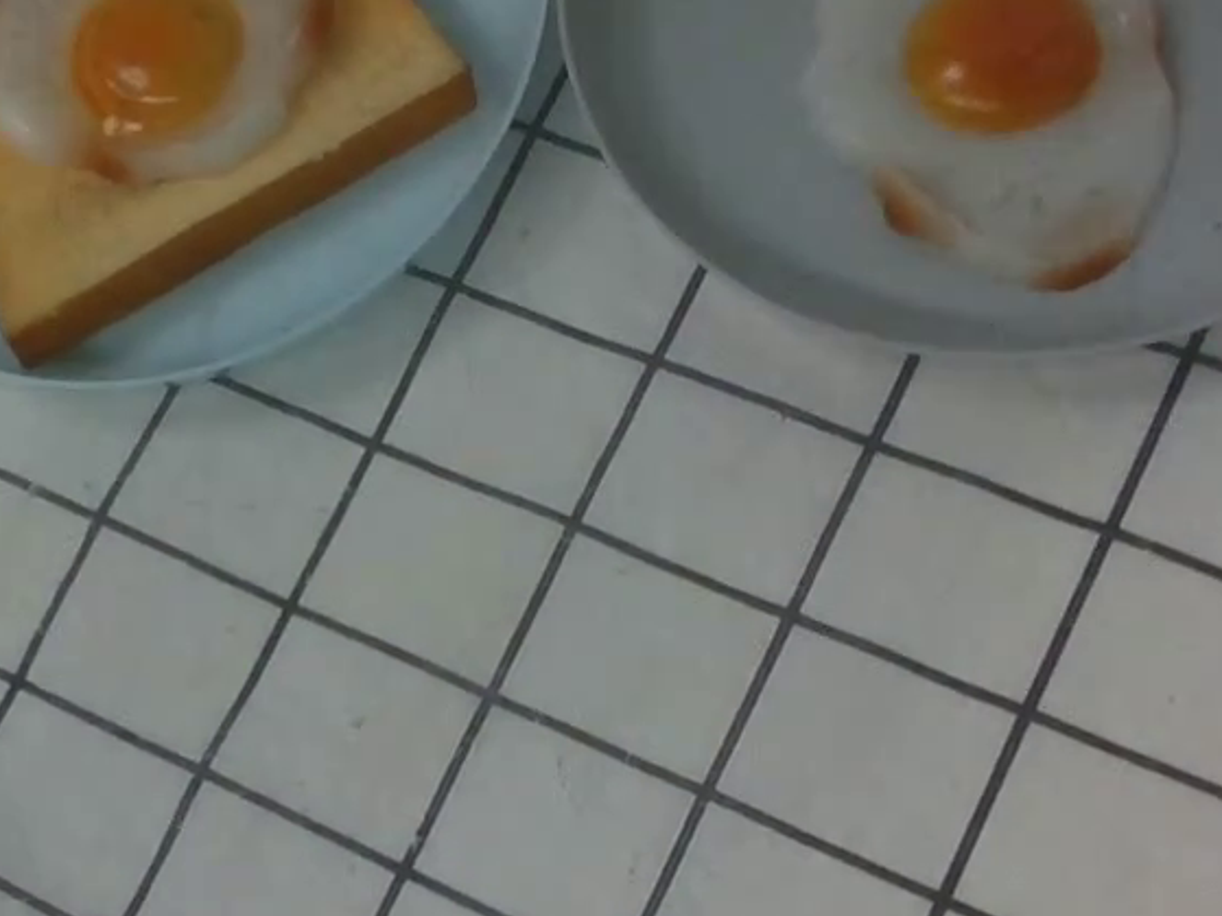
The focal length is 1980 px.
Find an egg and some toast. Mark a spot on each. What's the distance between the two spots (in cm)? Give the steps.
Egg: at (984, 75), depth ≈ 41.0 cm
Toast: at (90, 245), depth ≈ 43.6 cm
Offset in the image plane ≈ 19.0 cm
Depth offset = 43.6 - 41.0 = 2.6 cm
Straight-line distance = √(offset in the image plane² + depth offset²) = √(19.0² + 2.6²) = 19.2 cm
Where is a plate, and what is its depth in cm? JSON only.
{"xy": [248, 294], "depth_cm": 44.5}
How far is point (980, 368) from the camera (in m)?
0.406
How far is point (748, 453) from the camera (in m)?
0.412
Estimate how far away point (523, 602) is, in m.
0.414
